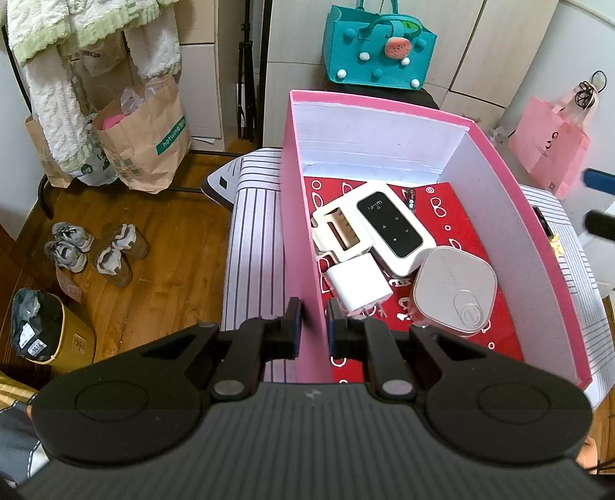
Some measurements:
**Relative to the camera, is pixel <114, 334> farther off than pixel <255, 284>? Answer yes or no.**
yes

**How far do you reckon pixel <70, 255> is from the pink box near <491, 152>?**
126 centimetres

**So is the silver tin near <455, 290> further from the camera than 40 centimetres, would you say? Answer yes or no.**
no

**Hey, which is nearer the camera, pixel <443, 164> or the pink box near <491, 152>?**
the pink box near <491, 152>

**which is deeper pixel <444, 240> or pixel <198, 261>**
pixel <198, 261>

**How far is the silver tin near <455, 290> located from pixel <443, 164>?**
17 centimetres

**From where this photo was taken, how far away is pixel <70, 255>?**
81 centimetres

